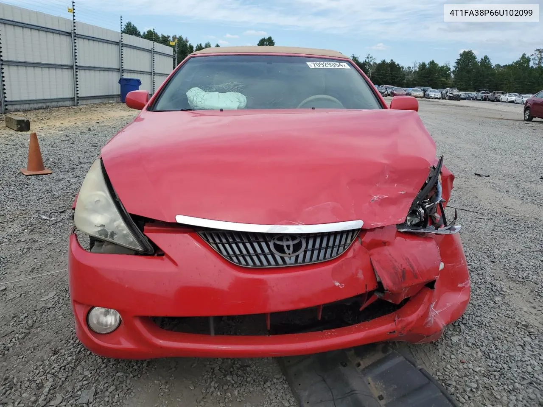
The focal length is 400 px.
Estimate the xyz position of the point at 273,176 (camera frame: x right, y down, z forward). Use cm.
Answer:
(1, -11, 157)

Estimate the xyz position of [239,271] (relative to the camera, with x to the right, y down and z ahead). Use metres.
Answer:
(-0.11, 0.24, 1.42)

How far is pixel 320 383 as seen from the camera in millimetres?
1712

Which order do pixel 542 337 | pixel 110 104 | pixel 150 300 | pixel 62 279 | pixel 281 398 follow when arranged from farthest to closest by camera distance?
pixel 110 104 > pixel 62 279 > pixel 542 337 > pixel 281 398 > pixel 150 300

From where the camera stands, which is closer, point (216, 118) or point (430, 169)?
point (430, 169)

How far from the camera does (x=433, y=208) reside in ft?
5.76

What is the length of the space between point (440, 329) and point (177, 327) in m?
1.14

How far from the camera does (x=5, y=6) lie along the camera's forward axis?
1071 centimetres

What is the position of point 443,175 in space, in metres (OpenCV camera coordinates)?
(0.96, -0.16, 2.22)

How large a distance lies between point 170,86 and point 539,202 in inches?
177

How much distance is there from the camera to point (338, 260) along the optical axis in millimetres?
1476

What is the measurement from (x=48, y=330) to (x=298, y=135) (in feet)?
5.36

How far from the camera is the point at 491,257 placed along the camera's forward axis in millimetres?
3117

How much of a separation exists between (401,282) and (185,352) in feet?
2.75

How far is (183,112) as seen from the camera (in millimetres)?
2463

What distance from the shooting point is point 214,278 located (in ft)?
4.58

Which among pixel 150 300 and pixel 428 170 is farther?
pixel 428 170

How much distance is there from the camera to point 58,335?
2.03 m

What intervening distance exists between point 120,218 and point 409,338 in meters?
1.27

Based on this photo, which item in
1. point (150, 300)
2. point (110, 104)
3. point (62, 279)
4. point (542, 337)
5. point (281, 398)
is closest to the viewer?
point (150, 300)

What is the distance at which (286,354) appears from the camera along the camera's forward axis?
1.42 meters

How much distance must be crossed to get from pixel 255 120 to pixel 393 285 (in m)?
1.13

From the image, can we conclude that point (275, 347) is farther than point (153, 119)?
No
